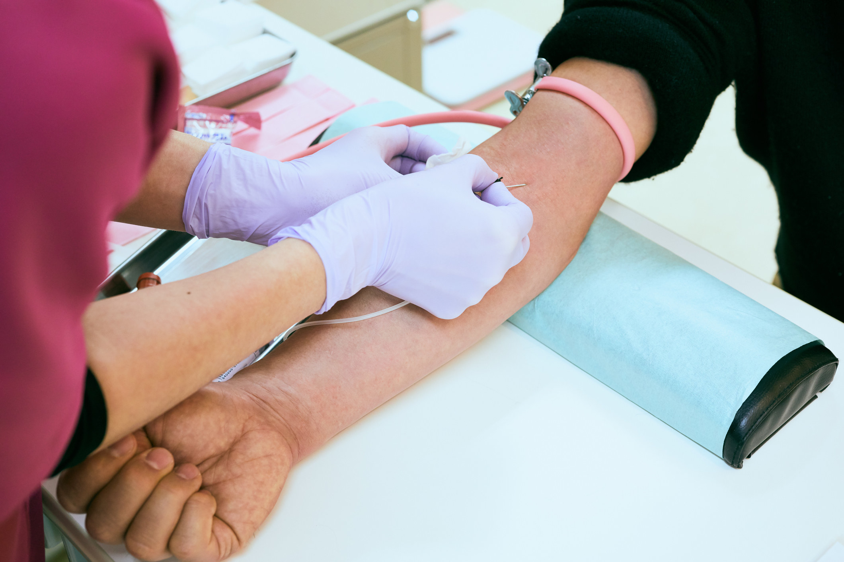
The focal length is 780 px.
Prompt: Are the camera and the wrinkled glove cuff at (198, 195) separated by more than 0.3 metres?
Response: Yep

